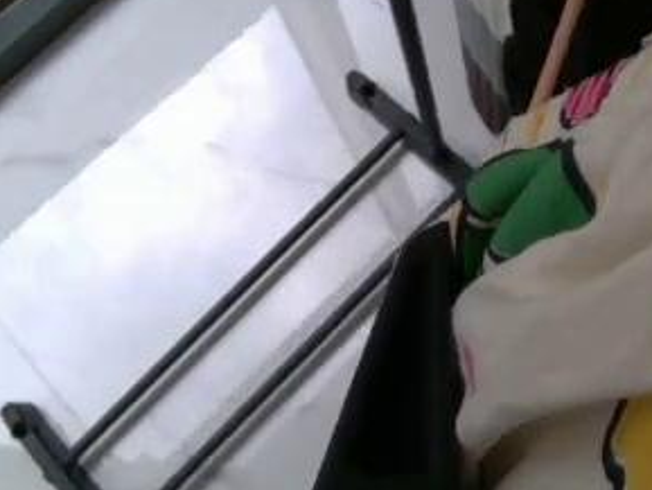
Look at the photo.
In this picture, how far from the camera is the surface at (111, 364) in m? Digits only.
1.10
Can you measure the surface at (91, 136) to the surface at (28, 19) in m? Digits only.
0.22
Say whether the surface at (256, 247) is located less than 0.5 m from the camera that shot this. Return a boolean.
false
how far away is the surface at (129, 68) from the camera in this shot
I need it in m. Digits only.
1.24
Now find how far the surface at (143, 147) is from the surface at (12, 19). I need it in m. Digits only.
0.31
